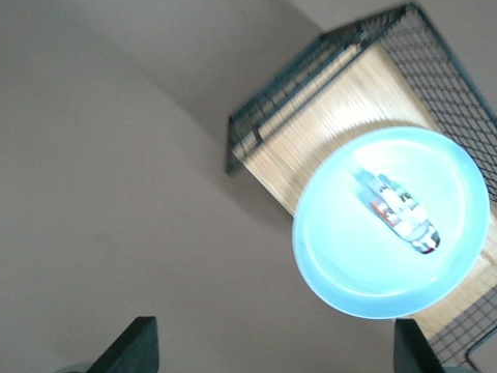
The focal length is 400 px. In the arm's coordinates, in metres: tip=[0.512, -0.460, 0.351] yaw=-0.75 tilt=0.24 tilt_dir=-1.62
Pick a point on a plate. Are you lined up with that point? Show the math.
Plate: at (329, 279)
Spot straight below the gripper: (247, 163)
Error right in the picture ≈ 0.067 m
Error up in the picture ≈ -0.084 m
Picture right, in the arm's axes = (cos(yaw), sin(yaw)) = (cos(-0.75), sin(-0.75)) = (0.732, -0.682)
Picture up, in the arm's axes = (-sin(yaw), cos(yaw)) = (0.682, 0.732)
Move = error right × picture right + error up × picture up = 0.067 × (0.732, -0.682) + (-0.084) × (0.682, 0.732) = (-0.008, -0.107) m
Target = tip + move = (0.512, -0.460) + (-0.008, -0.107) = (0.504, -0.567) m
Distance to move = √((-0.008)² + (-0.107)²) = 0.107 m
Lined up (within 0.02 m)? 0.107 ≥ 0.02, so no
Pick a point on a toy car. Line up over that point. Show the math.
Toy car: at (402, 213)
Spot straight below the gripper: (247, 163)
Error right in the picture ≈ 0.122 m
Error up in the picture ≈ -0.009 m
Picture right, in the arm's axes = (cos(yaw), sin(yaw)) = (cos(-0.75), sin(-0.75)) = (0.732, -0.682)
Picture up, in the arm's axes = (-sin(yaw), cos(yaw)) = (0.682, 0.732)
Move = error right × picture right + error up × picture up = 0.122 × (0.732, -0.682) + (-0.009) × (0.682, 0.732) = (0.083, -0.090) m
Target = tip + move = (0.512, -0.460) + (0.083, -0.090) = (0.595, -0.550) m
Distance to move = √(0.083² + (-0.090)²) = 0.122 m
Lined up already (within 0.02 m)? 0.122 ≥ 0.02, so no
